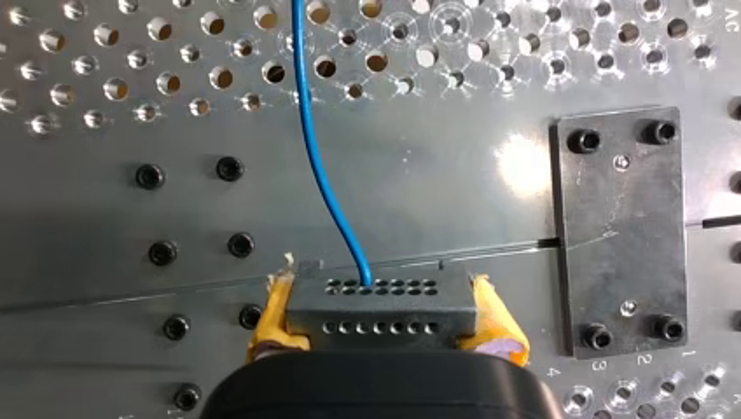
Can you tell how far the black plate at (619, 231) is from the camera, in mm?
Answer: I'd say 214 mm.
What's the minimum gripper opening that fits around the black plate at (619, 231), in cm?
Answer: I'd estimate 5.0 cm.
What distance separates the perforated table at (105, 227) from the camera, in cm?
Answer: 20.8 cm or so.
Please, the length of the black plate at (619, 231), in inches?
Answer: Looks like 3.9 in.
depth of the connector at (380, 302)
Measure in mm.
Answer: Maybe 113 mm.
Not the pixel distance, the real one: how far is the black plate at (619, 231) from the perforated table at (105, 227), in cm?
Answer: Estimated: 20.5 cm.
